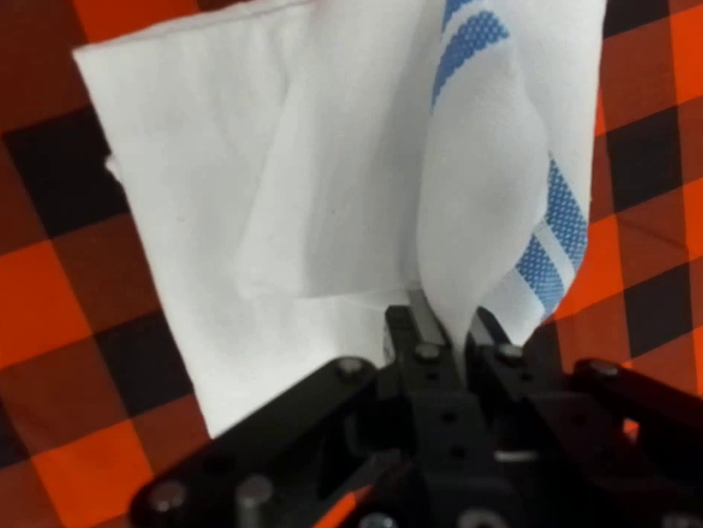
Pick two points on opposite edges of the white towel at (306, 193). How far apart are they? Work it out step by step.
Actual size ≈ 15.8 cm
Edge pixels: (143, 243), (594, 107)
Apparent size = √((594 − 143)² + (243 − 107)²) = 471 px
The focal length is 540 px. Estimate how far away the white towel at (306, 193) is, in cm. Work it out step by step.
Distance from the camera = focal length × actual size ÷ apparent size = 540 × 15.8 ÷ 471 = 18.1 cm
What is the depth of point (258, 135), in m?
0.194
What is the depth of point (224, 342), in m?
0.224
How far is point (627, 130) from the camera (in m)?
0.257
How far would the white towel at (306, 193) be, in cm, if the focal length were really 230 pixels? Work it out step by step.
Distance from the camera = focal length × actual size ÷ apparent size = 230 × 15.8 ÷ 471 = 7.7 cm
